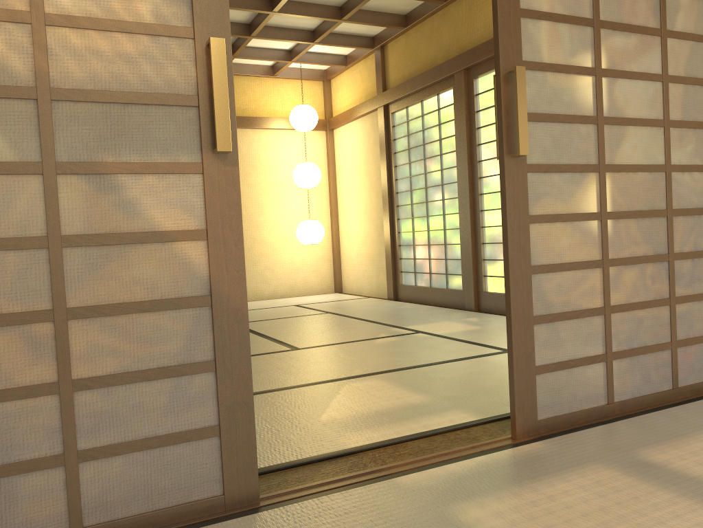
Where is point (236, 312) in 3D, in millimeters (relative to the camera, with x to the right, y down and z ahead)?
(-320, 135, 1694)

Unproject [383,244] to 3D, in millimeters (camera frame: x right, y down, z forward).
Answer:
(381, -233, 7263)

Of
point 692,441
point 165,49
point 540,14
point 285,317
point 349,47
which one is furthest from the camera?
point 349,47

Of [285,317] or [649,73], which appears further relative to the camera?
[285,317]

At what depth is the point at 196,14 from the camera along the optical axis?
1633 mm

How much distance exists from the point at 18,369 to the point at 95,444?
0.27 metres

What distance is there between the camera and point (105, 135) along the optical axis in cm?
155

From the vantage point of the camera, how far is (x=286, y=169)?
811cm

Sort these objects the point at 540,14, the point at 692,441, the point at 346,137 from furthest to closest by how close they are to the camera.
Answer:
the point at 346,137
the point at 540,14
the point at 692,441

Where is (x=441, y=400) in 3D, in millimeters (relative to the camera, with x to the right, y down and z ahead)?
(398, 601, 2686)

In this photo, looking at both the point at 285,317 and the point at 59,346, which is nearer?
the point at 59,346

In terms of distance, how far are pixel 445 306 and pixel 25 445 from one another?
16.4 feet

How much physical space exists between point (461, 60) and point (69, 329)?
4.83 m

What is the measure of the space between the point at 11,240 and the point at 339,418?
147cm

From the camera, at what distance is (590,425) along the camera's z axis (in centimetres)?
224

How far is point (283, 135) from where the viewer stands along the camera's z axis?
318 inches

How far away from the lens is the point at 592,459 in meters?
1.91

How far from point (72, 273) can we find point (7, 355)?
24 centimetres

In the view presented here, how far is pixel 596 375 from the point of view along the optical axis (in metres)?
2.32

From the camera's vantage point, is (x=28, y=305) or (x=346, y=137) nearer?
(x=28, y=305)

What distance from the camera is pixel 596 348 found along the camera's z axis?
2.32 meters

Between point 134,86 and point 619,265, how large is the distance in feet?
6.03

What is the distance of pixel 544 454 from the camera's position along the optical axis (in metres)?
1.98
